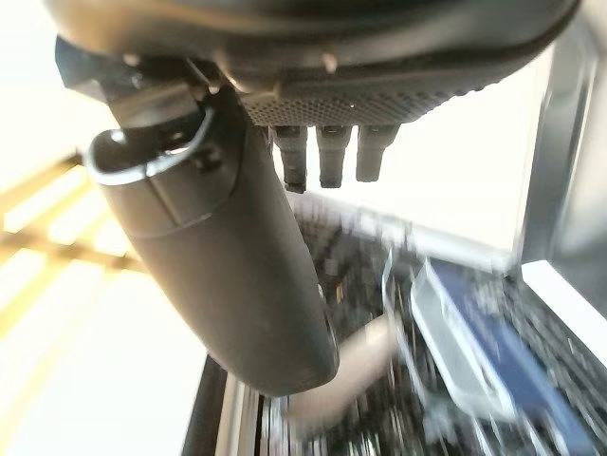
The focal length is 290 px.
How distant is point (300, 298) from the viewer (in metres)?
0.078

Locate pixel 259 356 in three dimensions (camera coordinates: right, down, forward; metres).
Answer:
(-0.012, 0.034, 0.082)

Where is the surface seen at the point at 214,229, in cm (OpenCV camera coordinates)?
(-1.7, -0.2, 5.6)

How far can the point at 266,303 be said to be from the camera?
0.231 ft

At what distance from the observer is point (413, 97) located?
6.3 centimetres

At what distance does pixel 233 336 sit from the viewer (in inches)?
2.94

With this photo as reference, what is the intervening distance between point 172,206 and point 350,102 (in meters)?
0.046

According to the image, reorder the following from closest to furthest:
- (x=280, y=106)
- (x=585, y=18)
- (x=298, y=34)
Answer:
1. (x=298, y=34)
2. (x=280, y=106)
3. (x=585, y=18)

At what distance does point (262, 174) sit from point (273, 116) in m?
0.026

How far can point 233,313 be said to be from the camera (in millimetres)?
69

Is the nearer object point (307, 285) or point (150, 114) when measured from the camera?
point (150, 114)

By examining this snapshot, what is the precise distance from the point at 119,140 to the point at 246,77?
0.085 ft

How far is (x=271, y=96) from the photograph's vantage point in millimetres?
65

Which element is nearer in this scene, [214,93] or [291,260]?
[214,93]

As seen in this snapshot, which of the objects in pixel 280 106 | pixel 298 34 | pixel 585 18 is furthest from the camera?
pixel 585 18

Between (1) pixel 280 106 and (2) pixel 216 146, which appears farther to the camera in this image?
(1) pixel 280 106

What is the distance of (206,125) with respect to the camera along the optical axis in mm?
50

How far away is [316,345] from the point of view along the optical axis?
0.300ft

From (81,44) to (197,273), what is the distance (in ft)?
0.139

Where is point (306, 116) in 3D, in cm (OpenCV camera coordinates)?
(0.1, -3.3, 7.7)

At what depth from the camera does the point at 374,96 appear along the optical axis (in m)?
0.063

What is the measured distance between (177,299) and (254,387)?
0.046m
